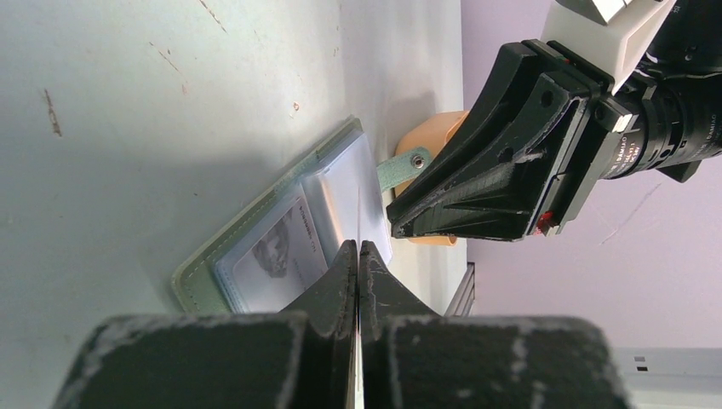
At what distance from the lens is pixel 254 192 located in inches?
6.02

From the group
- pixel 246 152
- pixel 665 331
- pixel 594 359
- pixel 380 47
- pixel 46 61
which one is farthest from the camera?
pixel 665 331

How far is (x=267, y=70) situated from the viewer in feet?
0.523

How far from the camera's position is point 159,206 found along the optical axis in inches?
4.45

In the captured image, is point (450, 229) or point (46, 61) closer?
point (46, 61)

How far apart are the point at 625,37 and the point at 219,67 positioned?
0.556 ft

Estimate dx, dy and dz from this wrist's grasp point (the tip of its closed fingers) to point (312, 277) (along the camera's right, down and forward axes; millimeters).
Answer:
(-22, 16, 24)

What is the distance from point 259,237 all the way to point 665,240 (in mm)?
718

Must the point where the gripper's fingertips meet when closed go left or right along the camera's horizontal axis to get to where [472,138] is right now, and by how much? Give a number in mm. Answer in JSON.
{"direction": "right", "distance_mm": 65}

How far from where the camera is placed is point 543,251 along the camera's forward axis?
0.689 meters

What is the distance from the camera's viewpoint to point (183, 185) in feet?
0.396

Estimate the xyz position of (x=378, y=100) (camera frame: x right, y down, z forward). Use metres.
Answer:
(0.012, -0.079, 0.276)

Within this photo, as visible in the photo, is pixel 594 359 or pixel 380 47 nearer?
pixel 594 359

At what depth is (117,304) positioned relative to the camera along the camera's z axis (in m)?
0.101

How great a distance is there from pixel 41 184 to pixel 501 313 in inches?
30.86

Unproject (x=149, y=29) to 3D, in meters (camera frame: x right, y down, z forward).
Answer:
(-0.064, -0.053, 0.109)

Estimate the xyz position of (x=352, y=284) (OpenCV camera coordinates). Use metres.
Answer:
(-0.003, 0.021, 0.099)

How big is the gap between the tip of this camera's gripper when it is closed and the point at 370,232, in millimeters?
79

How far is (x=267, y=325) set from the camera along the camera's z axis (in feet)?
0.109

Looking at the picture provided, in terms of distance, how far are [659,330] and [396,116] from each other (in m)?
0.652

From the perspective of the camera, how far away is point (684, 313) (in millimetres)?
611

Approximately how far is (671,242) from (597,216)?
0.115m

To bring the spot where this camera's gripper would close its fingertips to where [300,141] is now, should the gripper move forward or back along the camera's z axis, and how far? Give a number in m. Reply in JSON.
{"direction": "forward", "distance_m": 0.034}

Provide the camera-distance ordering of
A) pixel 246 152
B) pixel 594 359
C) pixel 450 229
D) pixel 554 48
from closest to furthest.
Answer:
1. pixel 594 359
2. pixel 246 152
3. pixel 554 48
4. pixel 450 229

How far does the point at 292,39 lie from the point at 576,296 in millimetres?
708

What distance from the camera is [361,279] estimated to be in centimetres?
10.2

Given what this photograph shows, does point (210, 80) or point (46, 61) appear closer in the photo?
point (46, 61)
